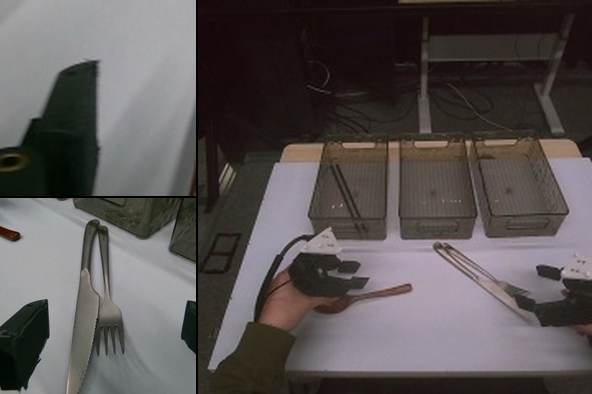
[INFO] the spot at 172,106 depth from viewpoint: 16.1 cm
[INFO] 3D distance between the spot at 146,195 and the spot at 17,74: 6.7 cm
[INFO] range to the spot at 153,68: 16.8 cm
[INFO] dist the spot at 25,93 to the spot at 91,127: 8.2 cm
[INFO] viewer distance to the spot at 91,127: 8.3 cm
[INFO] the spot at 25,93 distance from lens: 16.0 cm
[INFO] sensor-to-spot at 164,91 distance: 16.4 cm
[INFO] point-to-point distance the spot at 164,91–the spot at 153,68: 1.1 cm
